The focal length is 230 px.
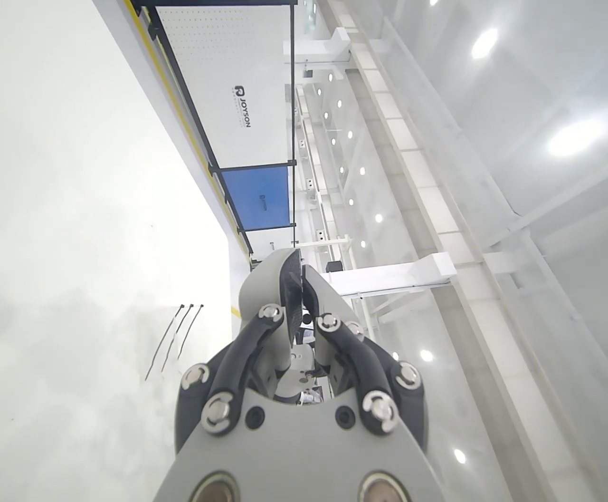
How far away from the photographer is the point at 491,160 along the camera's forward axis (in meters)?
2.432

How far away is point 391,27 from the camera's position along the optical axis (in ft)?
11.682

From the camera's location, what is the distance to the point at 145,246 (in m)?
0.314

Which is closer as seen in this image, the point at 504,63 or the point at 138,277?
the point at 138,277

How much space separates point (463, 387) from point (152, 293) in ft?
12.755

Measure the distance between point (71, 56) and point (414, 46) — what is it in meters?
4.819

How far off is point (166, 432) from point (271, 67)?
6.997 ft

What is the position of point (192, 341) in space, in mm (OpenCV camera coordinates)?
(-215, 155, 435)

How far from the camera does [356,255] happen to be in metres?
5.664

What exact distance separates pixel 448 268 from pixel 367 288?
101.1 centimetres

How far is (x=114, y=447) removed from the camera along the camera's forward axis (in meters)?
0.211

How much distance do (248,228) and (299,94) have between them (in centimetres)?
491.0

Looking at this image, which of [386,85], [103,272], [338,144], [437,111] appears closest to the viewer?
[103,272]

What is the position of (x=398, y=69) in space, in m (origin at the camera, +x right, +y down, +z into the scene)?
(1.707, -3.372, 3.635)

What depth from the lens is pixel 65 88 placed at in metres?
0.195

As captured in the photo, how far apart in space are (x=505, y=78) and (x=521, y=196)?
4.094ft

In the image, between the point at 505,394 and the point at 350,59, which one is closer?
the point at 505,394

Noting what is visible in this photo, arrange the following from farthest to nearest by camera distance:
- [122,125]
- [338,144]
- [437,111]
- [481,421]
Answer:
[338,144], [437,111], [481,421], [122,125]

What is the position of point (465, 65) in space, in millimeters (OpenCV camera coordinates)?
(2040, -2446, 2524)

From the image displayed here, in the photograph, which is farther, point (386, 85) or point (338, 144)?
point (338, 144)

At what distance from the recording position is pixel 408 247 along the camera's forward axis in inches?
150.15

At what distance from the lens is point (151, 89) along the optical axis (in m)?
1.422

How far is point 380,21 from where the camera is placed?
3793 millimetres
